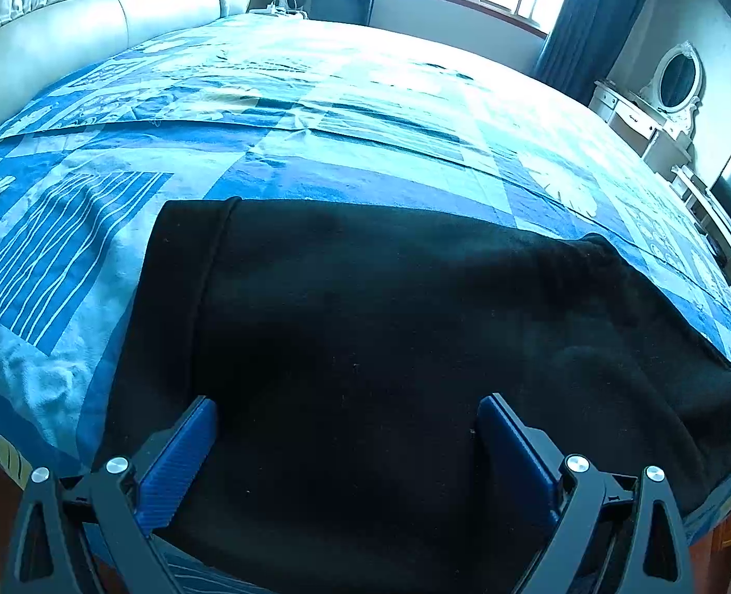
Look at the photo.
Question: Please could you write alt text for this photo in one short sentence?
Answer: Two gripper fingers with blue pads reach over a black garment laid on a blue patterned bed.

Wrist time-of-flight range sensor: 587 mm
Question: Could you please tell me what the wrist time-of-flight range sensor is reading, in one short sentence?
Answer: The wrist time-of-flight range sensor is reading 587 mm.

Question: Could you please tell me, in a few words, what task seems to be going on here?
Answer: Handling or folding a black garment

Question: Tell me which of the black pants at column 375, row 336 and the bed at column 297, row 129 is more distant from the lens.
Answer: the bed

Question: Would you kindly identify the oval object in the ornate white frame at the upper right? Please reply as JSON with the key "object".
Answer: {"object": "mirror"}

